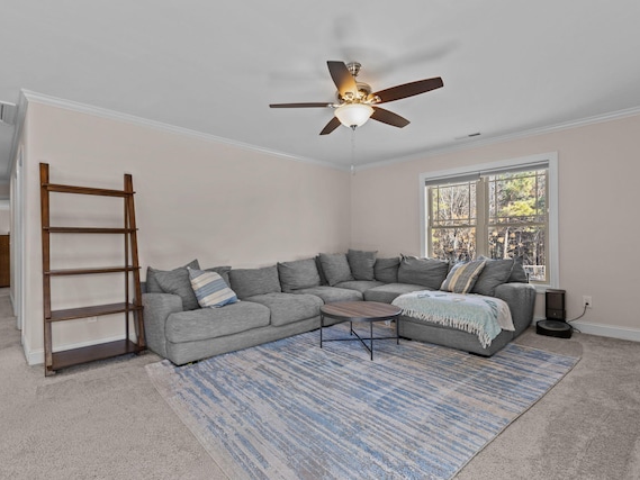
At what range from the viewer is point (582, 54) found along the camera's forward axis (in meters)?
2.53

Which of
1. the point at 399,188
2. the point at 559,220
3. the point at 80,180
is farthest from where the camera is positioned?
the point at 399,188

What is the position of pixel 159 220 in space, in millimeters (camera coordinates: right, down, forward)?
(-1868, -223, 3889)

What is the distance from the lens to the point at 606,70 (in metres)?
2.77

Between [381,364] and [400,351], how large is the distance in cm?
44

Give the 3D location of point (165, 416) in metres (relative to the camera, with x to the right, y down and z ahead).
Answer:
(-1.00, 1.14, 2.17)

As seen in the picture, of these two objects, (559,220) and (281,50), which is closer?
(281,50)

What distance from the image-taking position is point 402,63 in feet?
8.54

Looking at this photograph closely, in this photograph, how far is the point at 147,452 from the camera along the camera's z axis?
5.94 feet

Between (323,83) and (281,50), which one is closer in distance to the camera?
(281,50)

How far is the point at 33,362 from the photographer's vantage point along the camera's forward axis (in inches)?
119

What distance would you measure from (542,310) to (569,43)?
312 cm

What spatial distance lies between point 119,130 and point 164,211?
965 millimetres

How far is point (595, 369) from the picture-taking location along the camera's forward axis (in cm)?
295

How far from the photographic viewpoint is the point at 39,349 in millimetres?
3093

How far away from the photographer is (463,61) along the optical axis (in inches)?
102

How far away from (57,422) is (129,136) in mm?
2786

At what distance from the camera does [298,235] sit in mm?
5552

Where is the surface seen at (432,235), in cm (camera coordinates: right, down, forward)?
(179, -7, 544)

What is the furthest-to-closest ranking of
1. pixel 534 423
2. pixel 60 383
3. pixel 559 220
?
pixel 559 220 → pixel 60 383 → pixel 534 423

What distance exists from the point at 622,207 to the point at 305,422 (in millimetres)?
4070

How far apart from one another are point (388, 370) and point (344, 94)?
89.4 inches

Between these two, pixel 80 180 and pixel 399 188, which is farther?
pixel 399 188
